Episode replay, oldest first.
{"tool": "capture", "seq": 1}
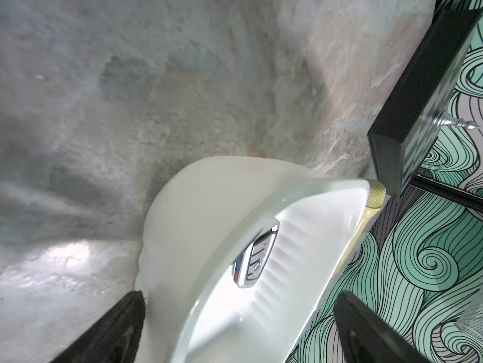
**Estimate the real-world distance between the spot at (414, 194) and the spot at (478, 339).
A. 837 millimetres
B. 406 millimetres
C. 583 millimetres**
B. 406 millimetres

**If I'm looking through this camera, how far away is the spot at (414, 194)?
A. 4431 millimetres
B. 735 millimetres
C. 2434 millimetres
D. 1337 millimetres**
B. 735 millimetres

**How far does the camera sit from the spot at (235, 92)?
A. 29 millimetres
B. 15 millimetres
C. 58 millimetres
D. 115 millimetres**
D. 115 millimetres

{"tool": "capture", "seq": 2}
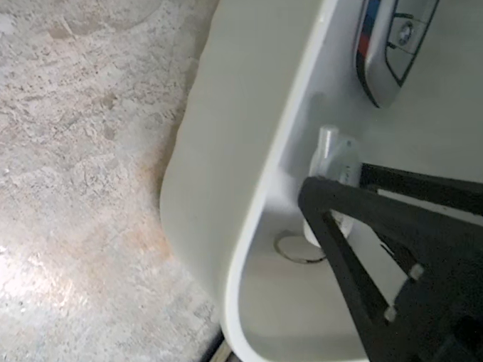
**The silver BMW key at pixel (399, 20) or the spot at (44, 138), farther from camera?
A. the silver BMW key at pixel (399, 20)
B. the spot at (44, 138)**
A. the silver BMW key at pixel (399, 20)

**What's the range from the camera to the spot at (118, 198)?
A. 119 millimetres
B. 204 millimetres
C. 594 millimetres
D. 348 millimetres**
B. 204 millimetres

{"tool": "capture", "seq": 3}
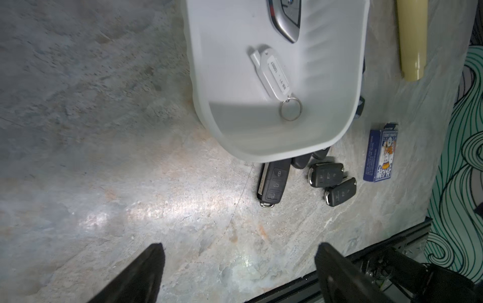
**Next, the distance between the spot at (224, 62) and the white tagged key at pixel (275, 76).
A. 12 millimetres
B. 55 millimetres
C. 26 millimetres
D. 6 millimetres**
B. 55 millimetres

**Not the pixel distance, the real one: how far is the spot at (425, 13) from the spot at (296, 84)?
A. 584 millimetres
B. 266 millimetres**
B. 266 millimetres

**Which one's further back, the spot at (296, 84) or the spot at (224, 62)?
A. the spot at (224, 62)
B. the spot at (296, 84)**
B. the spot at (296, 84)

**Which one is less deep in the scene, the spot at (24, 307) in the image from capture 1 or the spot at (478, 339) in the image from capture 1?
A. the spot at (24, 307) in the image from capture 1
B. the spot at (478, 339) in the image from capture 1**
A. the spot at (24, 307) in the image from capture 1

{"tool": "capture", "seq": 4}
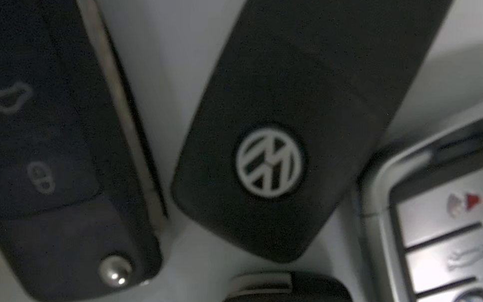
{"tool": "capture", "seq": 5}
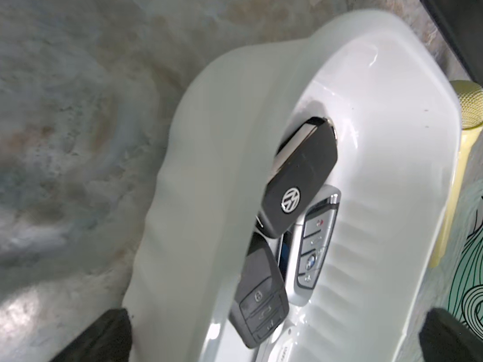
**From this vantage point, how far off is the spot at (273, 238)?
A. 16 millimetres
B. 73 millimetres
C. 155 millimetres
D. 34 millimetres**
C. 155 millimetres

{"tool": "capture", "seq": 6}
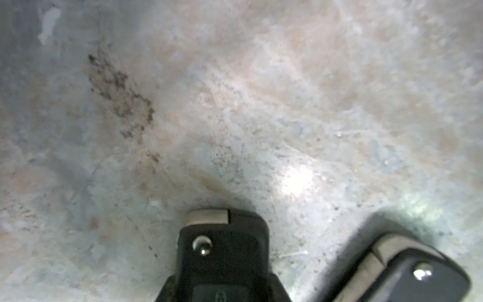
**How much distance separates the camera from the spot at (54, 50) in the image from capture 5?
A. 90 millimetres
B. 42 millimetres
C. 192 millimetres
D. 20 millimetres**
A. 90 millimetres

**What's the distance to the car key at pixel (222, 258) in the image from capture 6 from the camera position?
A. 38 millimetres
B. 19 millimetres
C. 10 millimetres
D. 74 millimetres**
D. 74 millimetres

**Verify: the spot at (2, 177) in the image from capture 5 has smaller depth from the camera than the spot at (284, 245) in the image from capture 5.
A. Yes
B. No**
A. Yes

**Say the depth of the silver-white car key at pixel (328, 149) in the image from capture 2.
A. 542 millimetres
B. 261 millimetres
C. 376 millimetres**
B. 261 millimetres

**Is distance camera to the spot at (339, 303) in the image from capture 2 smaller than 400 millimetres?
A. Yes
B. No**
A. Yes

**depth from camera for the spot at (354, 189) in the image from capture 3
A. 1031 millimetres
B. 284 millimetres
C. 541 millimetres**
B. 284 millimetres

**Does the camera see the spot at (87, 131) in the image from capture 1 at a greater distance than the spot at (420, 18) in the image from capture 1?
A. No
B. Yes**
A. No

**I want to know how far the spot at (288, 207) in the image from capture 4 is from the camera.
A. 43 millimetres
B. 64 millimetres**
B. 64 millimetres

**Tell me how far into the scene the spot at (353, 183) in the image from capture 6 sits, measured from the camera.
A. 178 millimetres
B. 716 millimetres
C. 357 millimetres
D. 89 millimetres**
D. 89 millimetres

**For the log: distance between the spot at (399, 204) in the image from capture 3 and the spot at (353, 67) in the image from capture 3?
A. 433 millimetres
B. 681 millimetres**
A. 433 millimetres

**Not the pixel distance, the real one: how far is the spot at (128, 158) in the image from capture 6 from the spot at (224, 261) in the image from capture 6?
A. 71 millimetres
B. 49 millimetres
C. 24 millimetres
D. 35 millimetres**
B. 49 millimetres

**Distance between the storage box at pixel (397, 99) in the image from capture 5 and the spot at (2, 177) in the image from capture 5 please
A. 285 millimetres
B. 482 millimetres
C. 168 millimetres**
C. 168 millimetres

